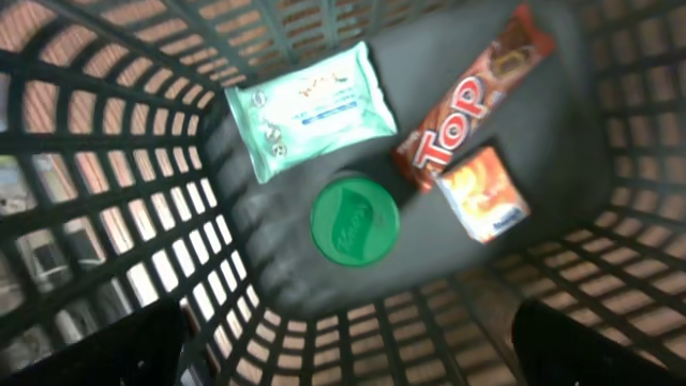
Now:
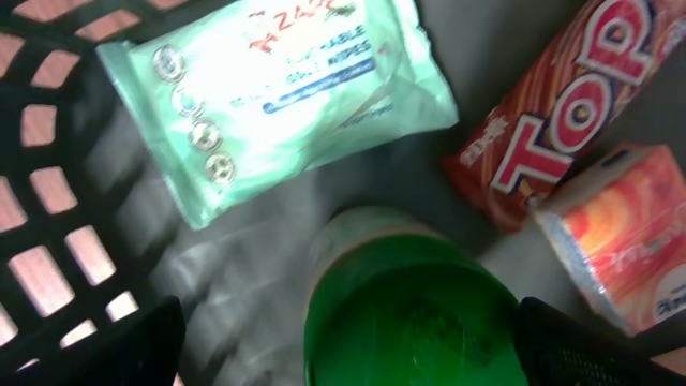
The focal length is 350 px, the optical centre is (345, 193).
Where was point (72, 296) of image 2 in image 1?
[203, 209]
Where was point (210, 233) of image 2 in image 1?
[266, 188]
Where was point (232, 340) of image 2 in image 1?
[271, 252]
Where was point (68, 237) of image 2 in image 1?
[199, 181]
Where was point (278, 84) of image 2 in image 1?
[310, 111]
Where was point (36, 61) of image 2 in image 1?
[200, 96]
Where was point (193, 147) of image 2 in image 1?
[266, 139]
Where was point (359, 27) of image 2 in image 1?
[350, 87]
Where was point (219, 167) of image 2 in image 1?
[278, 150]
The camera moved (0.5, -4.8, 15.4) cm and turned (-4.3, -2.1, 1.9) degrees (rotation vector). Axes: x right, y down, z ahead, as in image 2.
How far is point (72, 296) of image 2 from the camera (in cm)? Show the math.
In image 1: (203, 209)
Lens distortion: small
Corrected for the turn = (203, 209) rotated by (4.3, 2.1, -1.9) degrees = (218, 187)
Disparity in x = 218 - 72 = 146 px
Pixels from centre = 218 - 345 = -127 px
Depth = (focal length * move right - pixels from centre * move ahead) / disparity = (350 * 0.5 - (-127) * 15.4) / 146 = (175 - (-1955.8)) / 146 = 2130.8 / 146 = 14.6 cm
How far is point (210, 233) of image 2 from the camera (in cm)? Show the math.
In image 1: (266, 188)
Lens distortion: small
Corrected for the turn = (266, 188) rotated by (4.3, 2.1, -1.9) degrees = (279, 164)
Disparity in x = 279 - 210 = 69 px
Pixels from centre = 279 - 345 = -66 px
Depth = (focal length * move right - pixels from centre * move ahead) / disparity = (350 * 0.5 - (-66) * 15.4) / 69 = (175 - (-1016.4)) / 69 = 1191.4 / 69 = 17.3 cm
